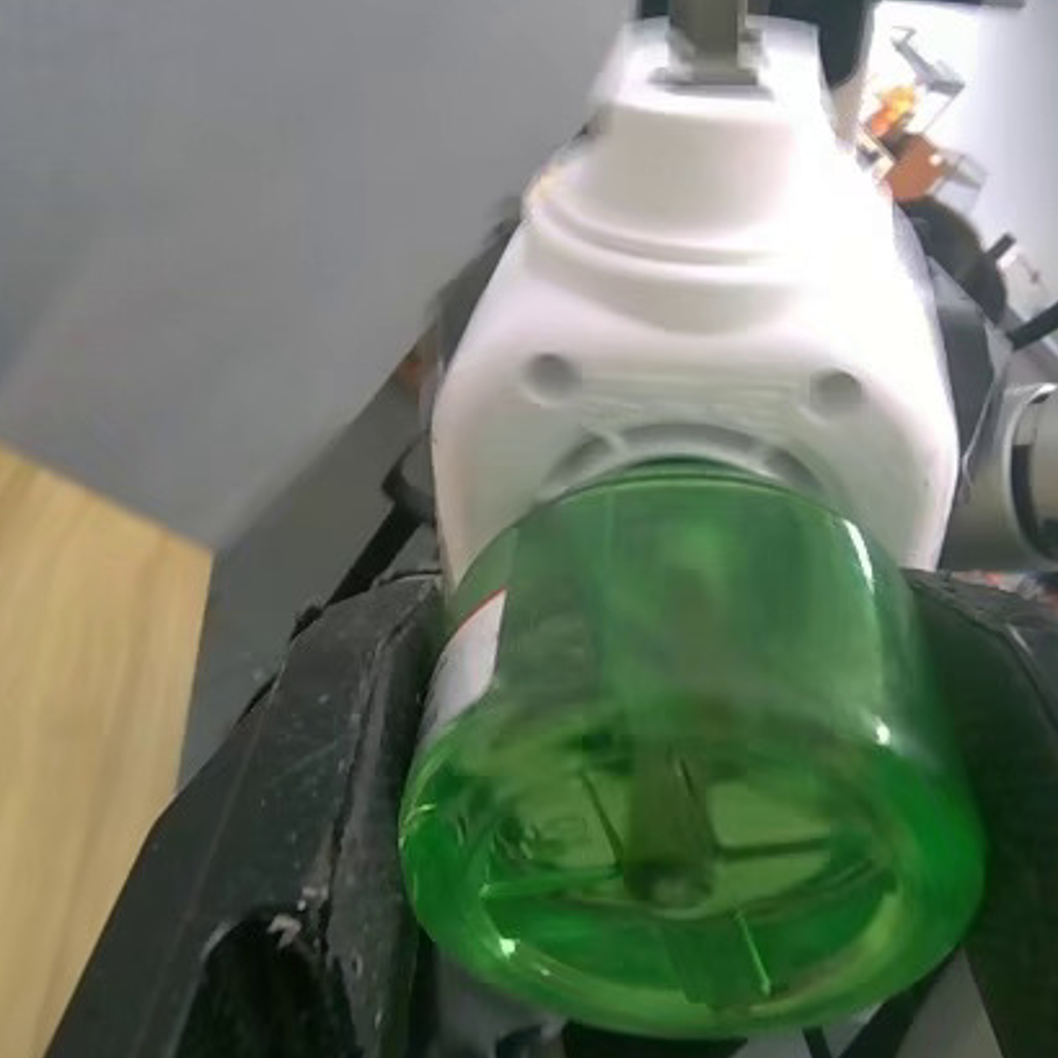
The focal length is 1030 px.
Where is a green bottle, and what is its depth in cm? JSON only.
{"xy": [689, 810], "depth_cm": 7.1}
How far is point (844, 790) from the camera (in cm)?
6.8
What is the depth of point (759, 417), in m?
0.090
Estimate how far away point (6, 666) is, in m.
0.429
